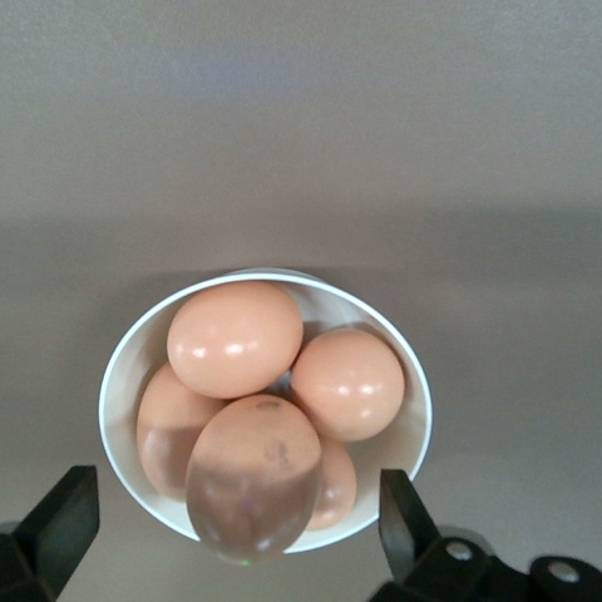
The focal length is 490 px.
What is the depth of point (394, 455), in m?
0.183
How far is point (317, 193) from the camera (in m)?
0.189
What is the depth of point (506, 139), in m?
0.181
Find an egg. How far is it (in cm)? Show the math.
Pixel: (235, 337)
Endpoints: (168, 357), (301, 322)
Apparent span = sqrt((301 - 168)^2 + (357 - 322)^2) = 138 px
Real span: about 4.7 cm
Distance from the camera = focal length * real span / apparent span = 490 * 4.7 / 138 = 16.7 cm
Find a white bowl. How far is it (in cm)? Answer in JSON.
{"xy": [329, 307], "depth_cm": 18.3}
